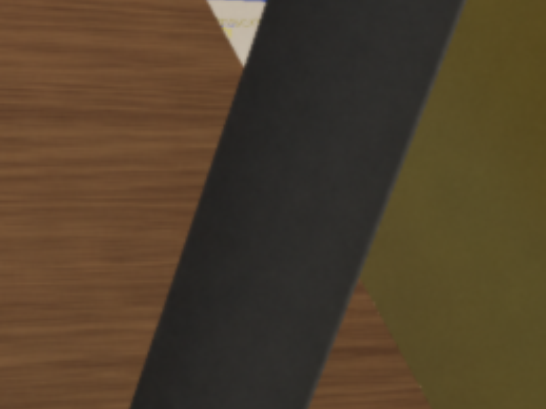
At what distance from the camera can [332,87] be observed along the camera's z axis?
2.331 ft

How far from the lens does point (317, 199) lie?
732 millimetres

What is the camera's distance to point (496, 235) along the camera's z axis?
51.58 inches

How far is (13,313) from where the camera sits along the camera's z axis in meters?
1.089
